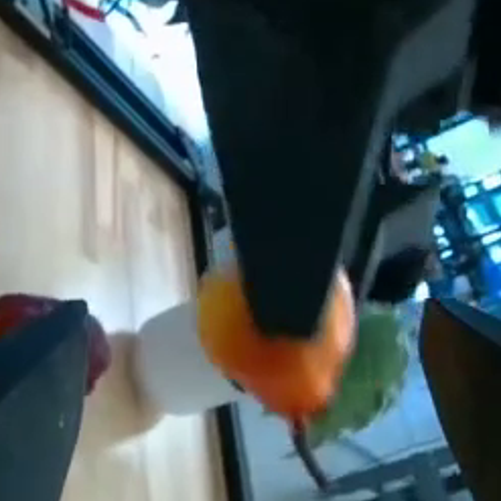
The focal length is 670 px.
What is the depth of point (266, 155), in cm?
12.3
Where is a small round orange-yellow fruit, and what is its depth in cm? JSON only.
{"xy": [287, 370], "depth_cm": 12.3}
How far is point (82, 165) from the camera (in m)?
0.634
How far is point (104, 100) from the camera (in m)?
0.711
